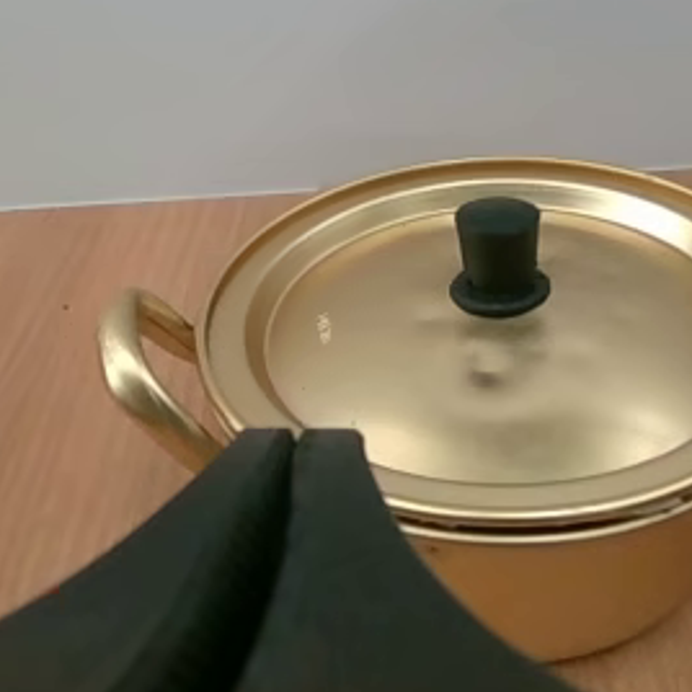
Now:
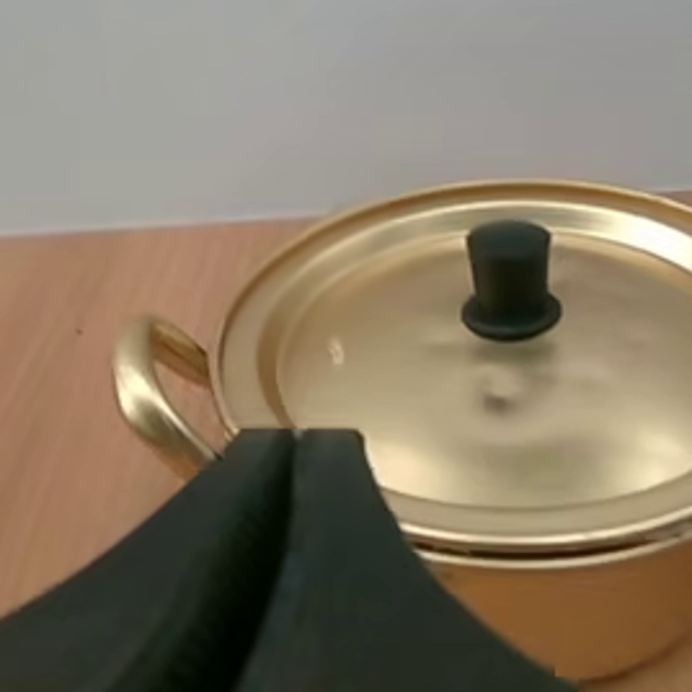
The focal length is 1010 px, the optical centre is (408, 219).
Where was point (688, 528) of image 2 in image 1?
[675, 503]
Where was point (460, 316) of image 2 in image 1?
[449, 292]
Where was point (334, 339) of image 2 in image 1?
[322, 315]
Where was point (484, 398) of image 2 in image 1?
[471, 374]
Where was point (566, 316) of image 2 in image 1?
[555, 293]
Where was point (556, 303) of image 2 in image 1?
[545, 280]
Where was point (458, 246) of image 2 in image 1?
[447, 223]
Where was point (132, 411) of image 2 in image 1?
[119, 386]
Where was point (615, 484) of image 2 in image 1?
[603, 460]
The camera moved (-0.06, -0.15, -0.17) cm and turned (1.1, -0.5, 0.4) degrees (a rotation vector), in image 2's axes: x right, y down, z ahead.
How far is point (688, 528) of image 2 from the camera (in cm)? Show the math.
In image 1: (675, 503)
Lens distortion: small
Without the rotation = (675, 503) rotated by (-1.1, 0.5, -0.4) degrees = (688, 523)
Shift in y = 523 − 528 = -5 px, too small to triangulate
Depth ≈ 21.7 cm
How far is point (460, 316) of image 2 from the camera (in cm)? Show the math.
In image 1: (449, 292)
Lens distortion: small
Without the rotation = (449, 292) rotated by (-1.1, 0.5, -0.4) degrees = (458, 311)
Shift in y = 311 − 316 = -5 px, too small to triangulate
Depth ≈ 27.8 cm
